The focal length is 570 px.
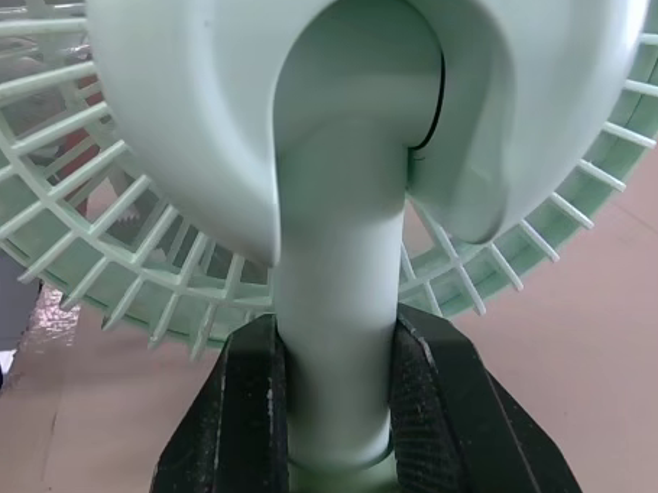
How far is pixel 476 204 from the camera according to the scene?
0.208 feet

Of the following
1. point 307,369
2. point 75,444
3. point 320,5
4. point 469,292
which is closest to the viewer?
point 320,5

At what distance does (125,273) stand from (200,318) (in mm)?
15

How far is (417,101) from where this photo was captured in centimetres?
6.4

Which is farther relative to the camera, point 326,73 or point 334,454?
point 334,454

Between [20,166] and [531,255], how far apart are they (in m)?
0.09

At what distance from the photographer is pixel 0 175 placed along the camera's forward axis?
81 mm

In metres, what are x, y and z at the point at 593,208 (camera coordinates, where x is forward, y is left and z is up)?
(0.104, -0.047, 0.007)

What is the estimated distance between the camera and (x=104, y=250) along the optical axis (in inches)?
3.47

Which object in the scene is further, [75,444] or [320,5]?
[75,444]

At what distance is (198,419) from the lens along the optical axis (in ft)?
0.21

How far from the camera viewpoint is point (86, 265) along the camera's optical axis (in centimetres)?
8.9

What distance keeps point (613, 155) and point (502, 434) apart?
0.06 meters

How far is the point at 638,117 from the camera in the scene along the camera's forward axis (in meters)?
0.10

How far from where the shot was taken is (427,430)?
68 mm

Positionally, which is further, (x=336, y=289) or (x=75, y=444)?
(x=75, y=444)

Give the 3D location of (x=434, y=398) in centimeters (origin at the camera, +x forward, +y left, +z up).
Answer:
(6.7, -1.2, -1.8)

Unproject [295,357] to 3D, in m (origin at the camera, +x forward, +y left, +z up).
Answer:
(0.080, 0.005, -0.016)

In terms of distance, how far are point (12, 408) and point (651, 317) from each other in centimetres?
29.8

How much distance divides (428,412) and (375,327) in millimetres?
15

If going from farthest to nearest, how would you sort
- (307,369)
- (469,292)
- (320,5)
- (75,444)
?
(75,444)
(469,292)
(307,369)
(320,5)

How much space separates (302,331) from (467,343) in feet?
0.07

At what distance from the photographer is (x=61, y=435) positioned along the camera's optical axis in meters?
0.21
